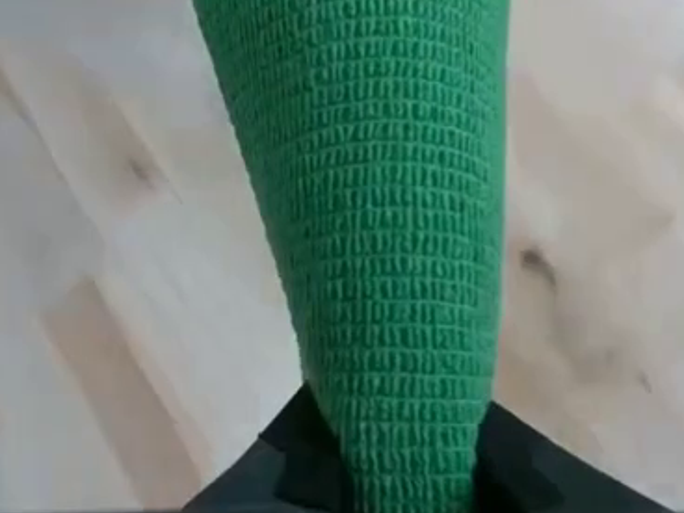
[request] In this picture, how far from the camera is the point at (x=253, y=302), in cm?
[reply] Around 27.4 centimeters
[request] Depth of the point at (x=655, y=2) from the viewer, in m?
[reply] Around 0.287 meters
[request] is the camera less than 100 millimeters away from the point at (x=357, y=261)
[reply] Yes
